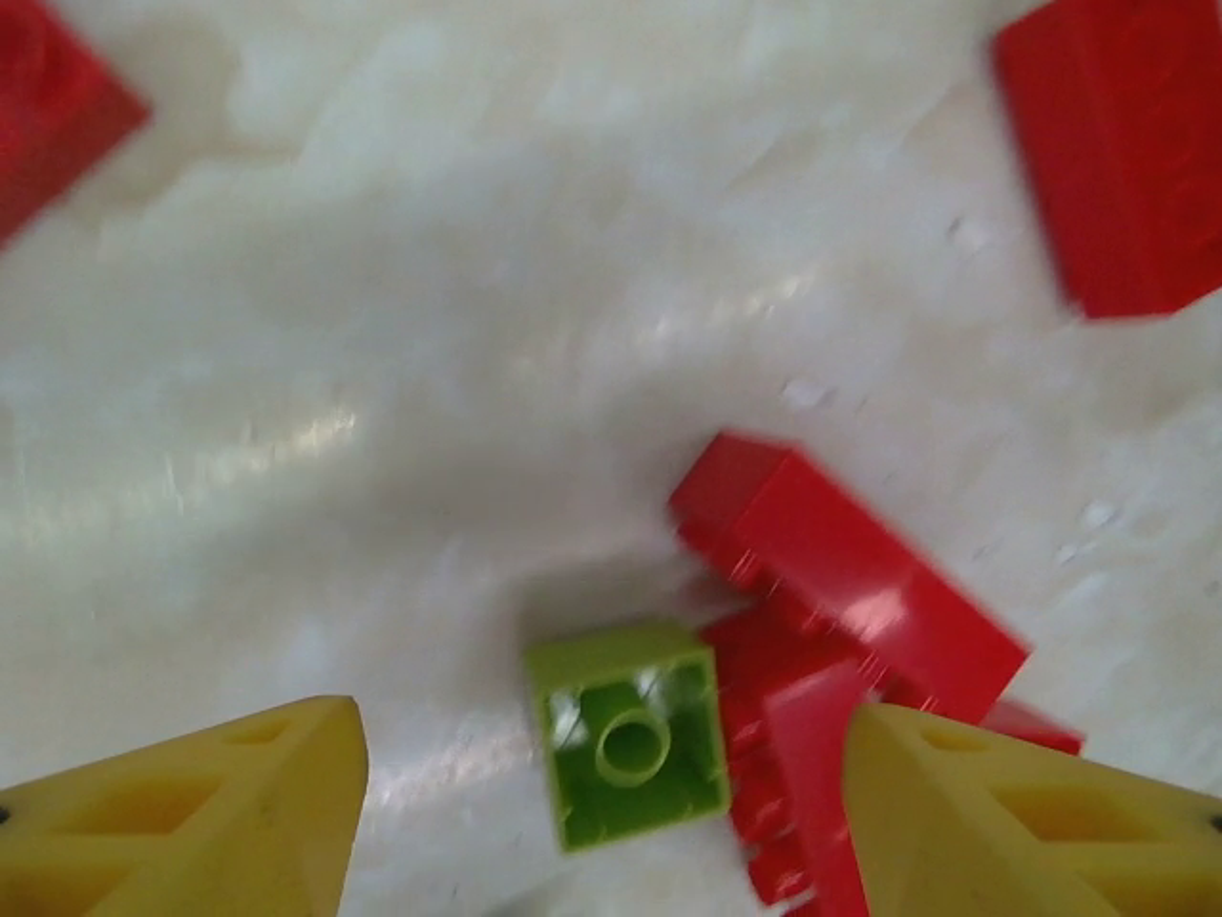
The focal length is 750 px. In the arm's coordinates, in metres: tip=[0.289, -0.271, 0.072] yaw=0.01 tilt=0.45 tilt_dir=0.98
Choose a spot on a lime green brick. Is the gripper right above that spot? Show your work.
Lime green brick: at (627, 732)
Spot straight below the gripper: (529, 616)
Gap right in the image ≈ 0.015 m
Gap up in the image ≈ -0.019 m
Image right, in the arm's axes = (cos(yaw), sin(yaw)) = (cos(0.01), sin(0.01)) = (1.000, 0.010)
Image up, in the arm's axes = (-sin(yaw), cos(yaw)) = (-0.010, 1.000)
Move = gap right × image right + gap up × image up = 0.015 × (1.000, 0.010) + (-0.019) × (-0.010, 1.000) = (0.015, -0.019) m
Target = tip + move = (0.289, -0.271) + (0.015, -0.019) = (0.304, -0.290) m
Length of the move = √(0.015² + (-0.019)²) = 0.024 m
Lined up (within 0.02 m)? 0.024 ≥ 0.02, so no
